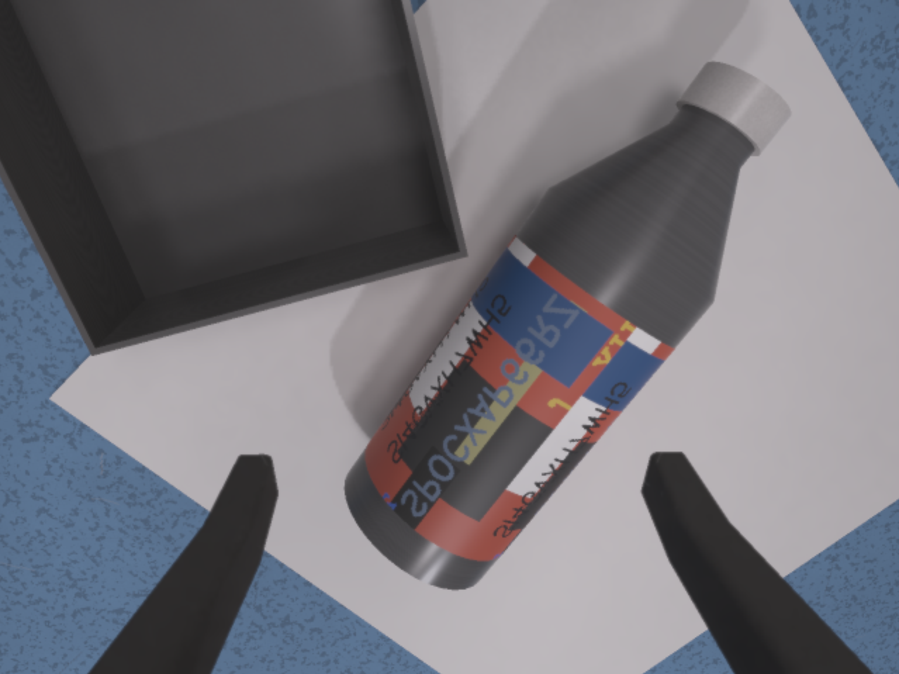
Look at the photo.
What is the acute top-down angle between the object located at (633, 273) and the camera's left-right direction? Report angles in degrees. ~56°
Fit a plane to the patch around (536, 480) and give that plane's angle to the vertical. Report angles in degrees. ~71°
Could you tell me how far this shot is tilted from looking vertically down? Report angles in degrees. ~23°
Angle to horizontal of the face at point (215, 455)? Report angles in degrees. ~0°
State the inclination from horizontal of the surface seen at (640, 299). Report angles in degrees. ~4°
